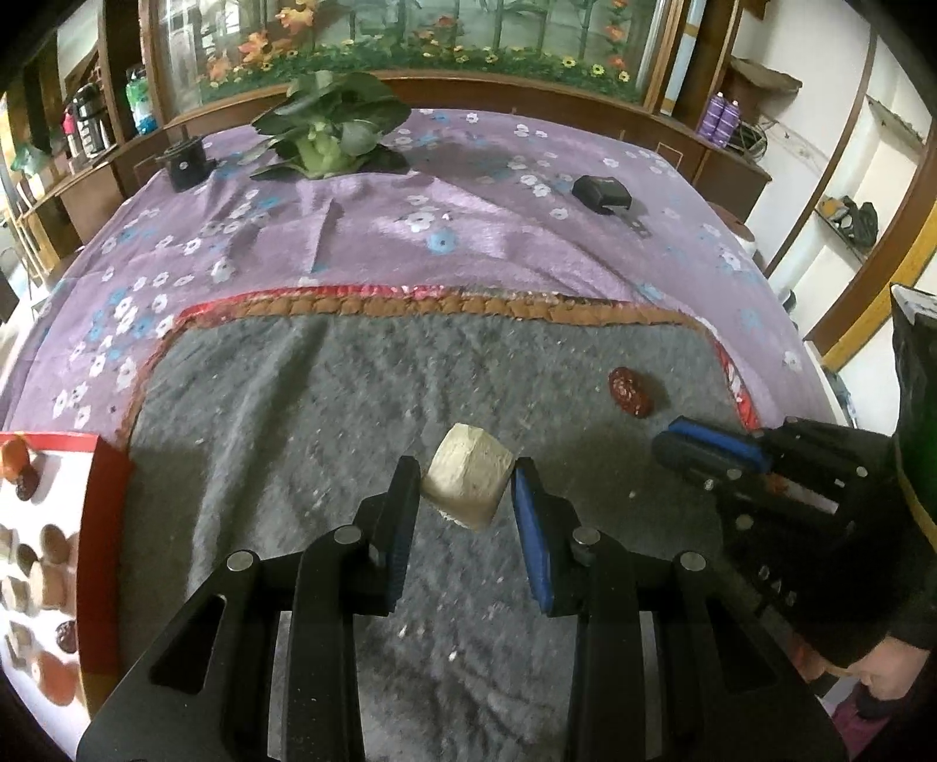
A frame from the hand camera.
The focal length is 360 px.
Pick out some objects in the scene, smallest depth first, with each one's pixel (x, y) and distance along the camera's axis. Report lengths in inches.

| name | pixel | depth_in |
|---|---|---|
| gray felt mat | [267, 436] | 6.2 |
| dried red date | [626, 388] | 7.4 |
| green leafy vegetable | [328, 124] | 10.1 |
| small black device | [607, 196] | 11.9 |
| purple floral tablecloth | [486, 199] | 12.0 |

